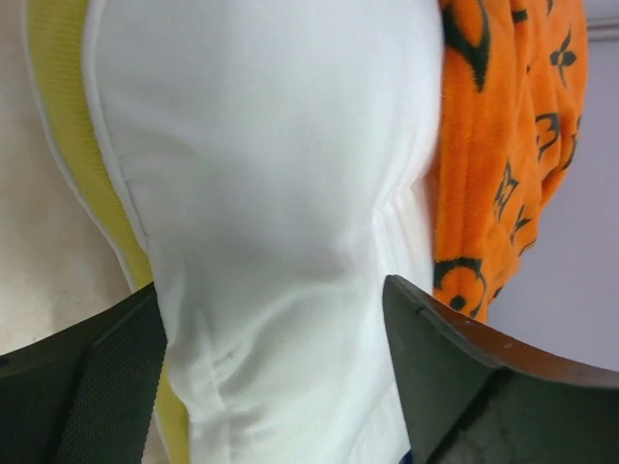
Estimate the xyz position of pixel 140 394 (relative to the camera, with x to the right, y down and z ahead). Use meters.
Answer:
(-0.046, 0.044, 0.109)

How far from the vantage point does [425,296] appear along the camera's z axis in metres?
0.124

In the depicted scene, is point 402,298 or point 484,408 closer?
point 484,408

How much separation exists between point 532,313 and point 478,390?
0.815 metres

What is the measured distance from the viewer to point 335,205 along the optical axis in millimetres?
173

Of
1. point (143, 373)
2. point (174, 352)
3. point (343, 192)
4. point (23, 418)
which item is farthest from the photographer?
point (343, 192)

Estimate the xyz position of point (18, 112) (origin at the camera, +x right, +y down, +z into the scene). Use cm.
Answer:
(-11.5, -4.7, 15.5)

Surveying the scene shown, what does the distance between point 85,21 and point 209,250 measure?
0.076m

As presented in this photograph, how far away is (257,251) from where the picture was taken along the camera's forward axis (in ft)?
0.494

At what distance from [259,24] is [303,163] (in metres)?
0.050

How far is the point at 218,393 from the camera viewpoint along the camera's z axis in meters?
0.157

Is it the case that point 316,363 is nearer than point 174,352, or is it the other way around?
point 174,352

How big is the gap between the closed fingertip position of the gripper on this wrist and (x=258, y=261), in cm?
1.2

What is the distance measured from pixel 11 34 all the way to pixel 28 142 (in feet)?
0.132

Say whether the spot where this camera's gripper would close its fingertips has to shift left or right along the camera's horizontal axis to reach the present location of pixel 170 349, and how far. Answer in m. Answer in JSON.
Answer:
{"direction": "left", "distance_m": 0.037}

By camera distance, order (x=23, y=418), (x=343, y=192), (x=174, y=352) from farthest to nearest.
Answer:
(x=343, y=192) > (x=174, y=352) > (x=23, y=418)

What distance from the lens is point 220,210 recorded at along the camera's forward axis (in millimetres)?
138

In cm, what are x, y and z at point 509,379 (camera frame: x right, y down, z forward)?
(3.2, 2.4, 7.0)

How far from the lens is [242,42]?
0.132 meters

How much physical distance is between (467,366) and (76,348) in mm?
77

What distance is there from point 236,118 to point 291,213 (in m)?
0.042

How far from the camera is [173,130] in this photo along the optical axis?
123mm

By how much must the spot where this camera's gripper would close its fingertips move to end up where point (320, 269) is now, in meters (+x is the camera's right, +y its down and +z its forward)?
(0.016, -0.004, 0.022)

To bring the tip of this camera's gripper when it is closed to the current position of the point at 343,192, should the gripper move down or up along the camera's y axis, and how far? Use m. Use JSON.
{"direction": "up", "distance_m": 0.035}

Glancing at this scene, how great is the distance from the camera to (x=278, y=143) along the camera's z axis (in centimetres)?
14.7

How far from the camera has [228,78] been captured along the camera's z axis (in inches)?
5.17

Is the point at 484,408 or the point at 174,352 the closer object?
the point at 484,408
